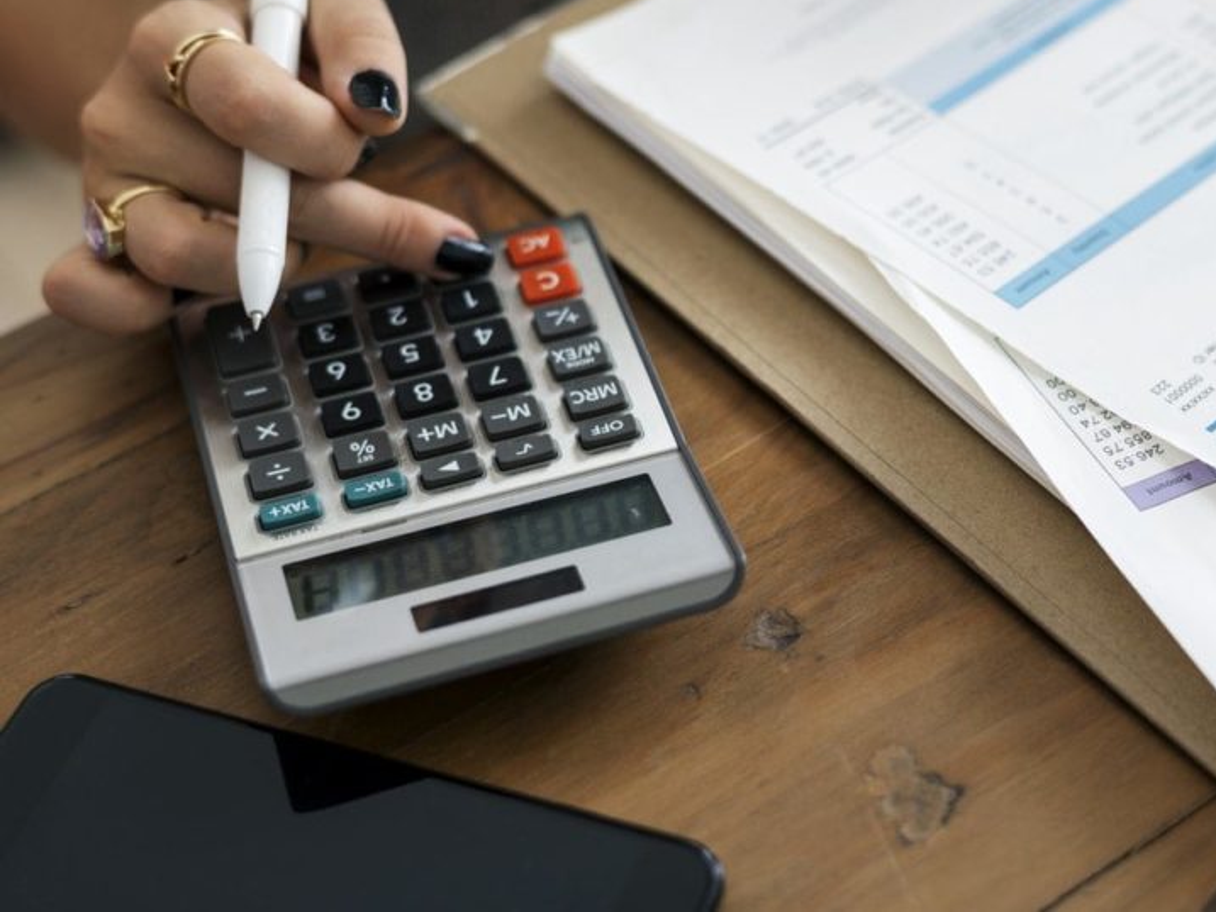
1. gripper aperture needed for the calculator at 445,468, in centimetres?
My estimate is 10.9 cm.
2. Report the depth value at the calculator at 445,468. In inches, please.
22.5 in from the camera.
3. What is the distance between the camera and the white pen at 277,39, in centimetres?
61.7 cm or so.
